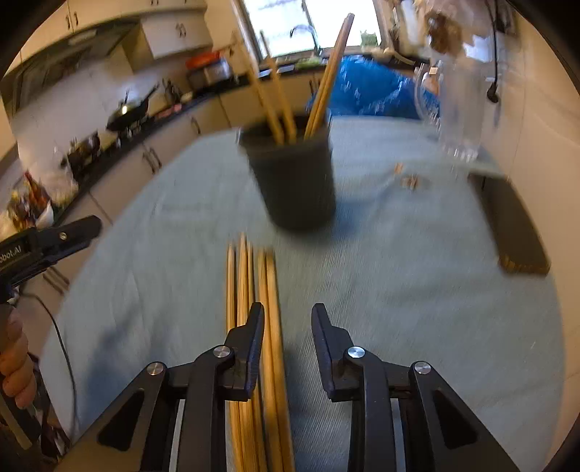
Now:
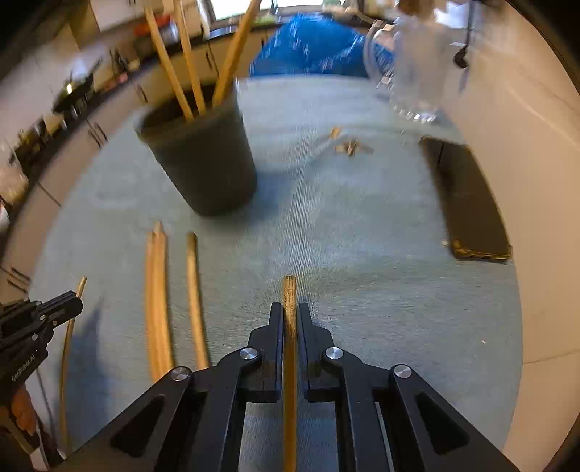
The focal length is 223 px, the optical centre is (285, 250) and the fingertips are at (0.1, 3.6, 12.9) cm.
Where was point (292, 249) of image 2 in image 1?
[374, 266]
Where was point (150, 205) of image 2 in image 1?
[226, 220]
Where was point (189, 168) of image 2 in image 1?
[283, 184]
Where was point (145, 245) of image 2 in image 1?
[222, 255]
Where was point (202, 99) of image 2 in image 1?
[293, 126]
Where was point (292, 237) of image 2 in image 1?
[373, 255]
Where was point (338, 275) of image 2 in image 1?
[413, 289]
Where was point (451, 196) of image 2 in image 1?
[497, 220]
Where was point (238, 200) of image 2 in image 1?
[321, 221]
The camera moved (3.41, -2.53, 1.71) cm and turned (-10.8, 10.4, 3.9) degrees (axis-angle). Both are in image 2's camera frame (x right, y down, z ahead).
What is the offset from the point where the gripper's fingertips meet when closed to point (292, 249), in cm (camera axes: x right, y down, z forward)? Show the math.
Same point in image 1: (374, 266)
Lens distortion: too large to triangulate
Estimated depth: about 17.1 cm
Right of the camera = (x - centre x) * depth / focal length = (292 - 285) * 17.1 / 223 = 0.5 cm
Down from the camera = (y - centre y) * depth / focal length = (249 - 250) * 17.1 / 223 = -0.1 cm
Offset = (right, down, depth) - fingertips = (0.5, -0.1, 17.1) - (0.1, 3.6, 12.9) = (0.4, -3.7, 4.2) cm
Would the fingertips close on that exact spot? no
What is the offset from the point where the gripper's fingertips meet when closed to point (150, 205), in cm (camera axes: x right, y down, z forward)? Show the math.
Same point in image 1: (226, 220)
Lens distortion: too large to triangulate
Estimated depth: about 21.7 cm
Right of the camera: about -15.4 cm
Down from the camera: about -5.2 cm
Offset = (right, down, depth) - fingertips = (-15.4, -5.2, 21.7) - (0.1, 3.6, 12.9) = (-15.5, -8.8, 8.8) cm
Would the fingertips close on that exact spot? no
